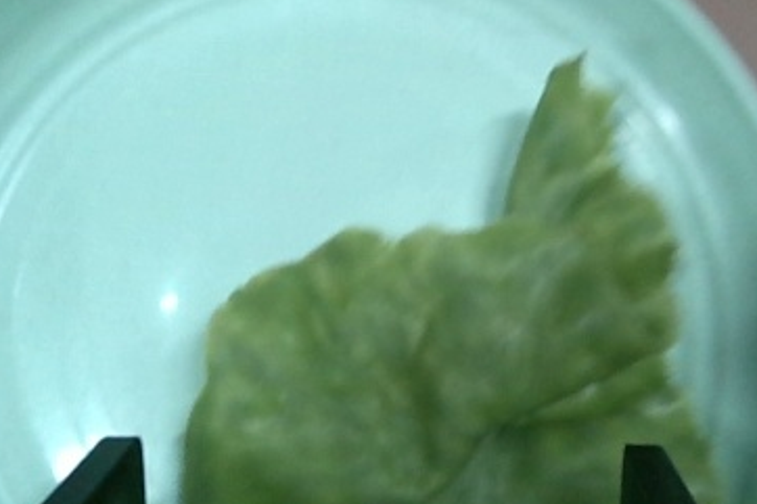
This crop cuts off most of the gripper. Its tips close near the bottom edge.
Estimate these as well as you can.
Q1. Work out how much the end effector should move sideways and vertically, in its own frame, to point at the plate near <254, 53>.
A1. The gripper should go 3.3 cm to the left and 8.9 cm up.

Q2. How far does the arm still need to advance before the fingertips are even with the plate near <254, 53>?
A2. About 3.6 cm.

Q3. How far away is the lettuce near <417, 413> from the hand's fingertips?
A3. About 1.8 cm straight-line.

